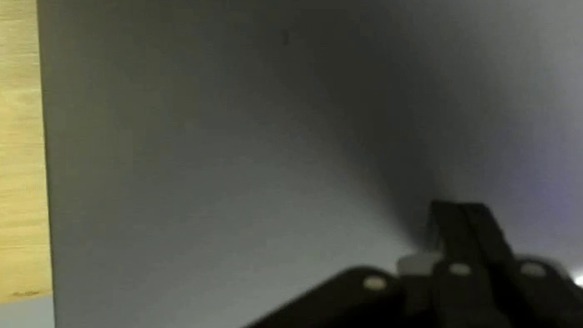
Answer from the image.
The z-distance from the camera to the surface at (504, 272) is 125 millimeters.
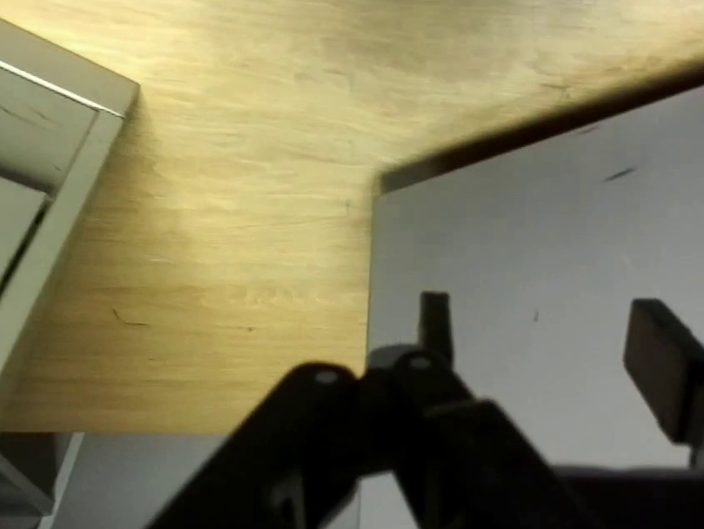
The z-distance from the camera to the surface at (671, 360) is 131 millimeters.
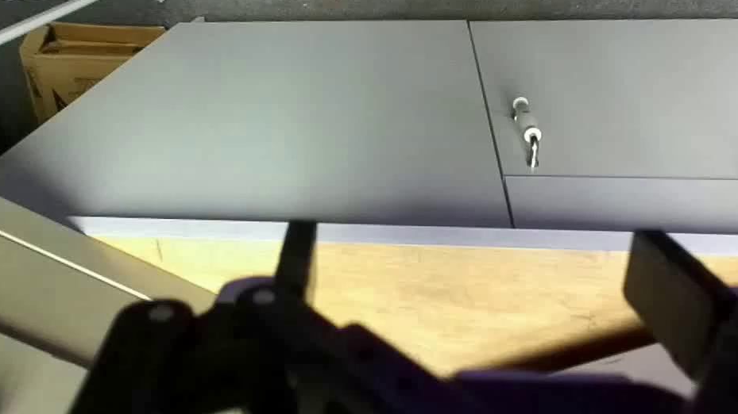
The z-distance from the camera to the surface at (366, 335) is 96 millimeters.
